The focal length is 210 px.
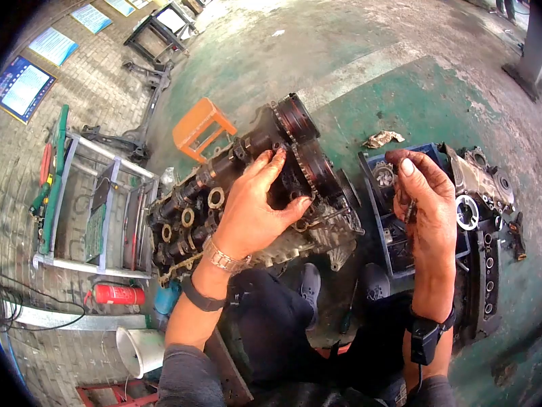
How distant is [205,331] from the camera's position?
0.901 ft

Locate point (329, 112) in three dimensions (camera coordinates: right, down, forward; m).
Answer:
(0.282, -0.456, 0.939)

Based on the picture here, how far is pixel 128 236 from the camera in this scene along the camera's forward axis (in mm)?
1184

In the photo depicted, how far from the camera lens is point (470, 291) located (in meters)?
0.425

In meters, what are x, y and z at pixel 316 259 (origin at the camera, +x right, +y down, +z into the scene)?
(0.173, 0.214, 0.764)

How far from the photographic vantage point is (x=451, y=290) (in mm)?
158

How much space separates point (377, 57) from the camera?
879 millimetres

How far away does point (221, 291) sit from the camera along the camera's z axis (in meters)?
0.257

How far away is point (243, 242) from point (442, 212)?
211mm

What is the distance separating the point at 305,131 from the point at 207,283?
247 millimetres

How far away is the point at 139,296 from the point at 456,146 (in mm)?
1867

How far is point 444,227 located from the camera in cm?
14.3

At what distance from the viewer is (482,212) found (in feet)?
1.551

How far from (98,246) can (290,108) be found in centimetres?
106.4

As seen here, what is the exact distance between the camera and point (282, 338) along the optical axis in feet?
1.433

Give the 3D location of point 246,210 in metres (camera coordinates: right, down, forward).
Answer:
(-0.028, 0.007, 0.231)
